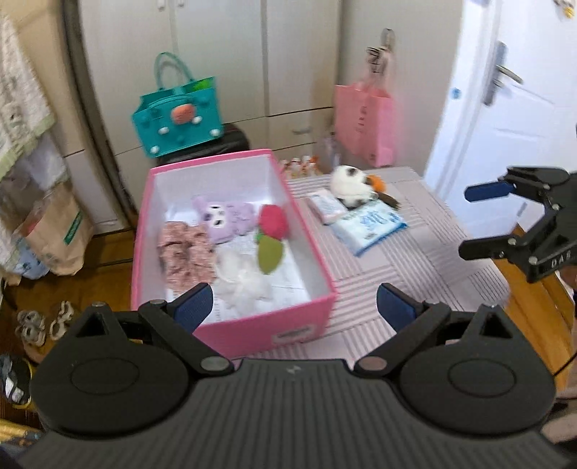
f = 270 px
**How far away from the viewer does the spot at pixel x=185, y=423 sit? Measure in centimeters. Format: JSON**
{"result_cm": 3.7}

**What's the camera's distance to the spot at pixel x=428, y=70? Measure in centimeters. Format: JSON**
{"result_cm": 62.8}

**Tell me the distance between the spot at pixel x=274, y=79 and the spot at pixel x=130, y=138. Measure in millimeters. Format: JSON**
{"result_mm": 658}

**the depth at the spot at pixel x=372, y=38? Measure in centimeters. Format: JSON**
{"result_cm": 81.9}

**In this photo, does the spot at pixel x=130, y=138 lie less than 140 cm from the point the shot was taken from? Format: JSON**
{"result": true}

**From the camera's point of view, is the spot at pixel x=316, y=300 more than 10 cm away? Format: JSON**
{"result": true}

